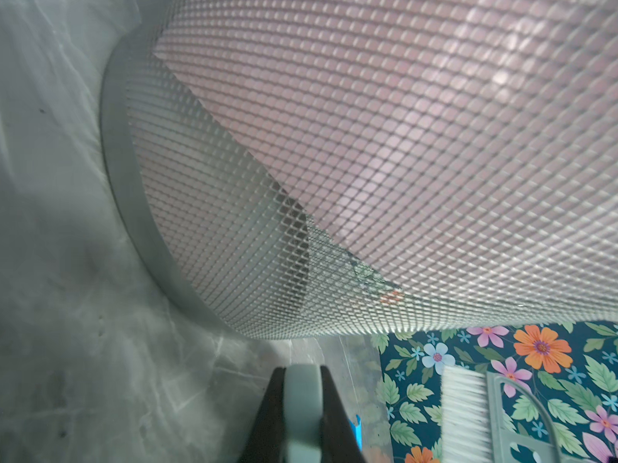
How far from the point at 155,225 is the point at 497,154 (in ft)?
0.399

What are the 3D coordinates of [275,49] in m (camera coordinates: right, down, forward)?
(-0.010, -0.051, 0.078)

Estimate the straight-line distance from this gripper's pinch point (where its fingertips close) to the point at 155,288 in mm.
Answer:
78

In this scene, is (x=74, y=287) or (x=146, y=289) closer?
(x=74, y=287)

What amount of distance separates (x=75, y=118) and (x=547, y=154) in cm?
15.8

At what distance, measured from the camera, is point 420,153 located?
7.2 cm

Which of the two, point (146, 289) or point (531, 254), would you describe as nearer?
point (531, 254)

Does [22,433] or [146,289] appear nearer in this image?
[22,433]

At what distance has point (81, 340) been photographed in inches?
3.42

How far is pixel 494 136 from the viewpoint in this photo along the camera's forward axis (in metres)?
0.067

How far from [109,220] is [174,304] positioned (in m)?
0.046

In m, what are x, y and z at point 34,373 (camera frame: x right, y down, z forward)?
(-0.082, 0.040, 0.074)

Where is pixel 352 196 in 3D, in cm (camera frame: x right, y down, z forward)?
(1.3, -1.0, 8.2)

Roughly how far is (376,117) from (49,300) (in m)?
0.115

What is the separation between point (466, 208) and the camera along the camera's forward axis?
0.075m

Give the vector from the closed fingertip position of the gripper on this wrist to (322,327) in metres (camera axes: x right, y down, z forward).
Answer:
(0.010, -0.007, 0.037)

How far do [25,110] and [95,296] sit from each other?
64 millimetres

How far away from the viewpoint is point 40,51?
0.311 ft

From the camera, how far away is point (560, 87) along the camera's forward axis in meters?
0.062

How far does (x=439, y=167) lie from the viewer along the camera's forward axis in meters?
0.072

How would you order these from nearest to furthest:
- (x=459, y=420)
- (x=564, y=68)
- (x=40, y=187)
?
1. (x=564, y=68)
2. (x=40, y=187)
3. (x=459, y=420)

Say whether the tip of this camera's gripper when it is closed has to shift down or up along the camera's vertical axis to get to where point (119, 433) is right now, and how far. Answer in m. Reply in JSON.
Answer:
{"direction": "down", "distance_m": 0.017}

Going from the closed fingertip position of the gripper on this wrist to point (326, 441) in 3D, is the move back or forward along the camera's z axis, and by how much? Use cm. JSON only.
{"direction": "back", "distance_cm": 3.1}

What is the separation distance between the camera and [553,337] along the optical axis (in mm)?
720

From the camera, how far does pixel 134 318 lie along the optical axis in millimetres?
106

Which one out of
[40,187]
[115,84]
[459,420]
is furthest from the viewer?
[459,420]

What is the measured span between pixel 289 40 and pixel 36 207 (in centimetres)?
9.6
